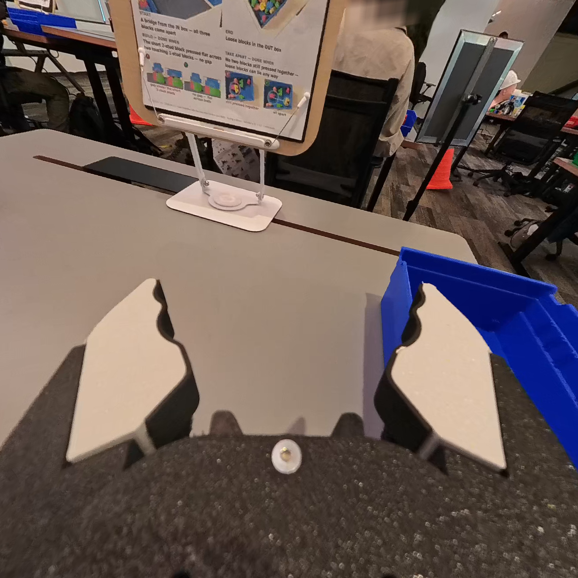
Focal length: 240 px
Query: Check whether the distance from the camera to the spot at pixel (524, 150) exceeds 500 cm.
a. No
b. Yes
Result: a
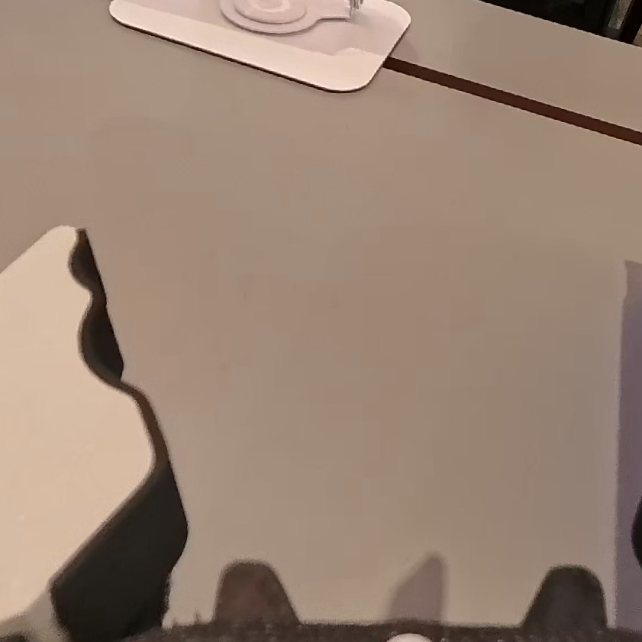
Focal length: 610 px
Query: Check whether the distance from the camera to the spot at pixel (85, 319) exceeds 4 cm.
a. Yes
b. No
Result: a
